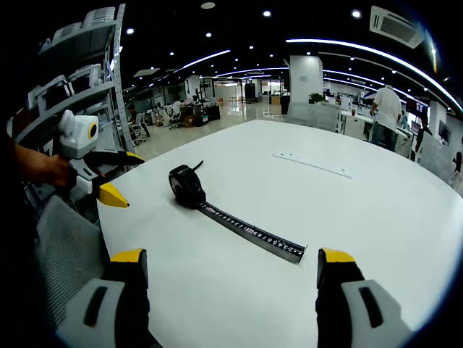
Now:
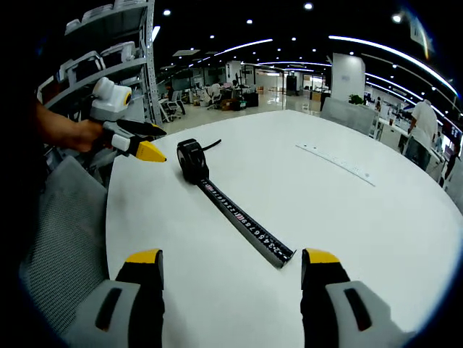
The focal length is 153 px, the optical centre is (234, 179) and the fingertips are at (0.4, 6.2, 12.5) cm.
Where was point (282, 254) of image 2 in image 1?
[297, 251]
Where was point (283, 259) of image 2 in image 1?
[298, 255]
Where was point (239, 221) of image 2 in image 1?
[250, 234]
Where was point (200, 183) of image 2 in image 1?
[200, 207]
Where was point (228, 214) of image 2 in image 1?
[238, 231]
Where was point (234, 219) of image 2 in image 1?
[246, 233]
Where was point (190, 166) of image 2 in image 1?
[187, 192]
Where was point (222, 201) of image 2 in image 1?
[228, 220]
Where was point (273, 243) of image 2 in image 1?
[286, 244]
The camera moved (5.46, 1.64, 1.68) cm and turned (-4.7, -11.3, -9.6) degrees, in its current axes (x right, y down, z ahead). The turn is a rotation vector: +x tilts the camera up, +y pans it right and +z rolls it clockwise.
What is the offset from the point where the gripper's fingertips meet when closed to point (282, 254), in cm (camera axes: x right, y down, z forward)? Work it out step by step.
Same point in image 1: (297, 251)
Lens distortion: too large to triangulate
Depth by eye ≈ 17.2 cm
Right of the camera ≈ 6.2 cm
Down from the camera ≈ 9.6 cm
From the fingertips = (right, down, depth) - fingertips = (6.2, 9.6, 17.2) - (0.4, 6.2, 12.5) = (5.8, 3.4, 4.7) cm
If I closed now, would that point be between the fingertips? no
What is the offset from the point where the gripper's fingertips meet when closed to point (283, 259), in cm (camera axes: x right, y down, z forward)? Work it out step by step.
Same point in image 1: (298, 255)
Lens distortion: too large to triangulate
Depth by eye ≈ 16.7 cm
Right of the camera ≈ 6.1 cm
Down from the camera ≈ 10.0 cm
From the fingertips = (right, down, depth) - fingertips = (6.1, 10.0, 16.7) - (0.4, 6.2, 12.5) = (5.7, 3.8, 4.2) cm
If I closed now, would that point be between the fingertips? no
